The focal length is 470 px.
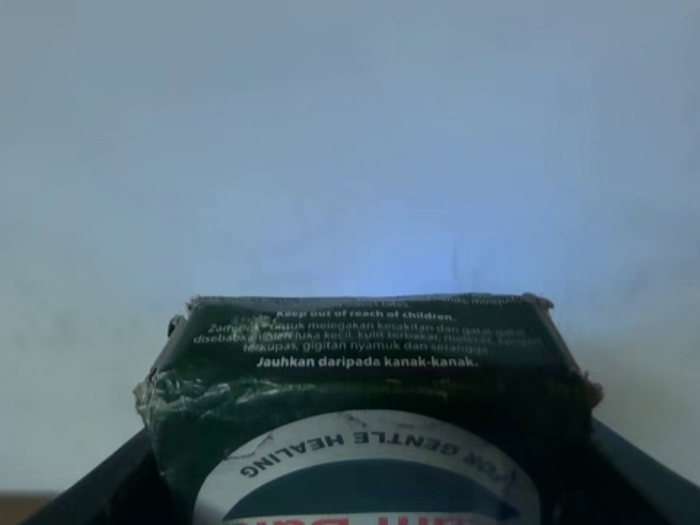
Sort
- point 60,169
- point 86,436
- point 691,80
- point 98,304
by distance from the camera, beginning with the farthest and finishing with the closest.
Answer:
point 86,436, point 98,304, point 60,169, point 691,80

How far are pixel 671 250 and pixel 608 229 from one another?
2.5cm

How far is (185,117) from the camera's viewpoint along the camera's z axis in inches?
6.58

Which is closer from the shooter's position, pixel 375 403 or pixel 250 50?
pixel 375 403

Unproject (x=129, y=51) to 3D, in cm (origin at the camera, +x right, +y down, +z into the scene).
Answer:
(-7.4, -7.0, 15.7)

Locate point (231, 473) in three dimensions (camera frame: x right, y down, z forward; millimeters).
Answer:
(-16, 29, 65)

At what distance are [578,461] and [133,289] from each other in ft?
0.638

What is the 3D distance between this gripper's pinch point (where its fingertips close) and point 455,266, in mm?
104

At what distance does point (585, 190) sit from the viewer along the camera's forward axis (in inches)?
6.37

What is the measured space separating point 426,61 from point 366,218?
5.8cm

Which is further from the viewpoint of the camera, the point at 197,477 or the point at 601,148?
the point at 601,148

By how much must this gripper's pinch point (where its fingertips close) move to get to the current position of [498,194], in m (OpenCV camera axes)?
(0.052, -0.058, 0.072)

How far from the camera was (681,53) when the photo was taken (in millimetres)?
136

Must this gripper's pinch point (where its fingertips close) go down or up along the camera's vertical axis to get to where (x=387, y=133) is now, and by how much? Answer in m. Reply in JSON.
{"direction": "up", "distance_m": 0.078}

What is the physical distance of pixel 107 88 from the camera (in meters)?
0.165

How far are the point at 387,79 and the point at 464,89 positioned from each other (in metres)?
0.025

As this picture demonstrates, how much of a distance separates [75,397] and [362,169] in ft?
0.683

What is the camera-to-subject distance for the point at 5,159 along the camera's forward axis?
185 mm

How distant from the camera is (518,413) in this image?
6.3 cm

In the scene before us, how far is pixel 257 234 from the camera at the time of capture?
7.39 inches

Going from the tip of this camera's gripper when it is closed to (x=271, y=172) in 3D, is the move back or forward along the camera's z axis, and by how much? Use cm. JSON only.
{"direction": "forward", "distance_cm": 7.8}

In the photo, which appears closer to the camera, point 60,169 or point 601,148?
point 601,148

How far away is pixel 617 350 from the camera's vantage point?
7.71 inches

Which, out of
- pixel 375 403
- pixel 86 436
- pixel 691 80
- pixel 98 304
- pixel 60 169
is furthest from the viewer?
pixel 86 436

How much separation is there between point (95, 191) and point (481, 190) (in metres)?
0.149

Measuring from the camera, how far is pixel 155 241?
0.196m

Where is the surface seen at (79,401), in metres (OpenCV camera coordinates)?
(-0.149, 0.077, 0.259)
